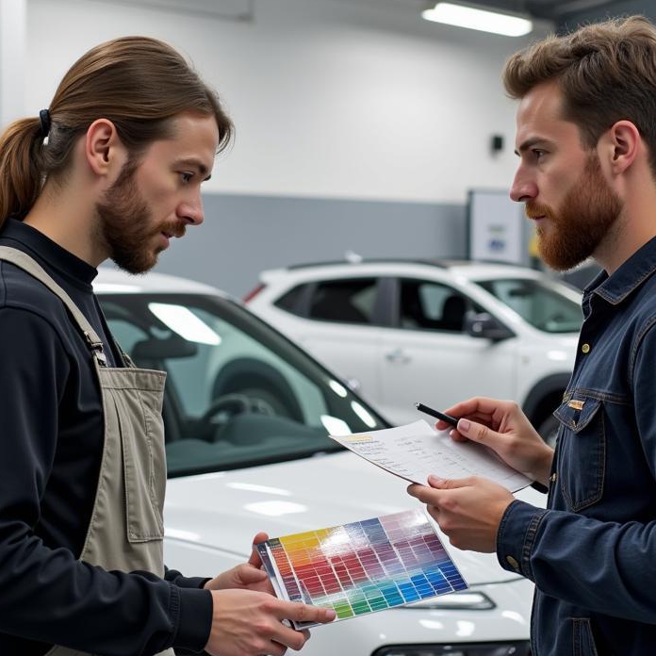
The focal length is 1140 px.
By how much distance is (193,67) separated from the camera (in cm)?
185

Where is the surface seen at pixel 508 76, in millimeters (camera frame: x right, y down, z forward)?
(277, -385, 1761)

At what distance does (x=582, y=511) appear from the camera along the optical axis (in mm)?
1560

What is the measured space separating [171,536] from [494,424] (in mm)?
1078

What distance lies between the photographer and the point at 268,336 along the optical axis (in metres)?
3.98

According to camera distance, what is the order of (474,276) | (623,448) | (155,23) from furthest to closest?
(155,23)
(474,276)
(623,448)

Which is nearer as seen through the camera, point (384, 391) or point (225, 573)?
point (225, 573)

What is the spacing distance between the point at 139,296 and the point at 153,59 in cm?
212

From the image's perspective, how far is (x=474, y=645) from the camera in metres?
2.74

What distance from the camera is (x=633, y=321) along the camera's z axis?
154 cm

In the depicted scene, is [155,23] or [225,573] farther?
[155,23]

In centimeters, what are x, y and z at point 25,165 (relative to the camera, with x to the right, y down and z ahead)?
(-44, -24, 169)

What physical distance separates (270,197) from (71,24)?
2.78m

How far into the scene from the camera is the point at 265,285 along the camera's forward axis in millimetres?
8543

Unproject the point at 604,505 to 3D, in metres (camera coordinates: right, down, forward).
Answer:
(0.37, 0.24, 1.53)

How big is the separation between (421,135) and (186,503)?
11640 mm

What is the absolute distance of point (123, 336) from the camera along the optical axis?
12.1 ft

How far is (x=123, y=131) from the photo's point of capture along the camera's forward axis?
5.41 feet

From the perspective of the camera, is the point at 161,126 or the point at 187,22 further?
the point at 187,22

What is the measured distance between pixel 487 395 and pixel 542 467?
561cm

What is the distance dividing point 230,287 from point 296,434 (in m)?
8.52

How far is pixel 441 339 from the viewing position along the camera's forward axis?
7747 mm

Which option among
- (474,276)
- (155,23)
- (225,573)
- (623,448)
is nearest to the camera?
(623,448)
